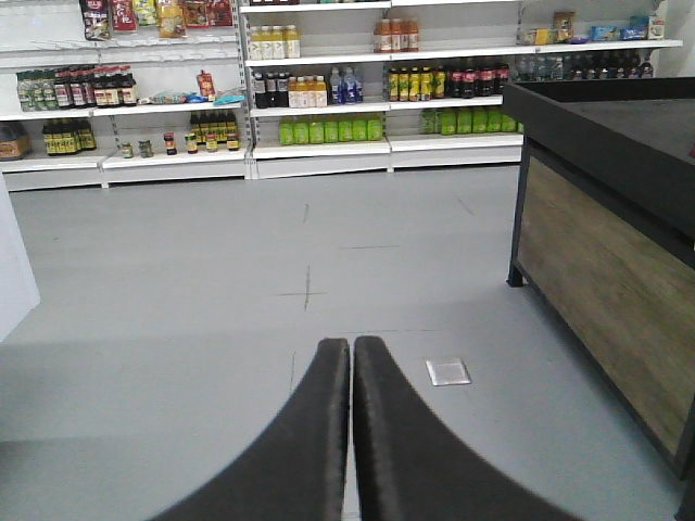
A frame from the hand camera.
Of the point at (90,132) and the point at (85,372), the one in front from the camera's view is the point at (85,372).
The vector from the point at (90,132) to the point at (552,234) has a length of 3.22 m.
Between the point at (552,234) and the point at (350,181), the nearer to the camera turns out to be the point at (552,234).
The segment joining the point at (350,181) and the point at (564,444) has a length of 2.32 m.
Of the point at (564,444) and the point at (443,22), the one farther from the camera is the point at (443,22).
The point at (337,143) is at a depth of 3.68 m.
